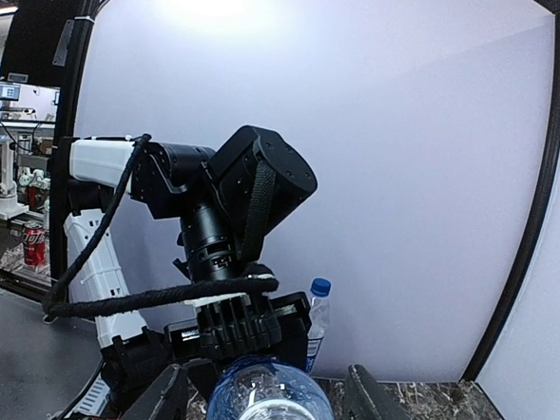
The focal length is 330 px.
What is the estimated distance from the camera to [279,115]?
53.8 centimetres

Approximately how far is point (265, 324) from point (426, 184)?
1.770ft

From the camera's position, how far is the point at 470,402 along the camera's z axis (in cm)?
55.6

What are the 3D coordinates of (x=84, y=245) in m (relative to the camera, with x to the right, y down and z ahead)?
(-0.264, 0.047, 0.384)

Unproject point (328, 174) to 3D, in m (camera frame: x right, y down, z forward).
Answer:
(0.085, -0.062, 0.564)

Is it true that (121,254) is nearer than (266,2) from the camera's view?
No

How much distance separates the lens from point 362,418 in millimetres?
74

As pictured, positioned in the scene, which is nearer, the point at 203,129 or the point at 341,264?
the point at 203,129

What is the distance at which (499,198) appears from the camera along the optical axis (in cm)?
59.7

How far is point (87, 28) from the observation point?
468 mm

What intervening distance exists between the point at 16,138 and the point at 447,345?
116.9cm

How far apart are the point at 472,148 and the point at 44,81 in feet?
3.104

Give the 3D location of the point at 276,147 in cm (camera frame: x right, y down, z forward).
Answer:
(-0.3, -4.5, 23.2)

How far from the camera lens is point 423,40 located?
52.0 centimetres

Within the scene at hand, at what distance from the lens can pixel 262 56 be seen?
51.4 centimetres

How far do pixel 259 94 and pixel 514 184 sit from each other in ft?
1.890

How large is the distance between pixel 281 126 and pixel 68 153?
0.341 m

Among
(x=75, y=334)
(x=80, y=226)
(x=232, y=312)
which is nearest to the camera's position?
(x=232, y=312)

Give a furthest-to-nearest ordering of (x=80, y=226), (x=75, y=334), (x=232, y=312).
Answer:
1. (x=75, y=334)
2. (x=80, y=226)
3. (x=232, y=312)

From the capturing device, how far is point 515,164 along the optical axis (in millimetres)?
584

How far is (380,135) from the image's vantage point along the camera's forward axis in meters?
0.554

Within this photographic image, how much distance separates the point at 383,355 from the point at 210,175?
1.984ft
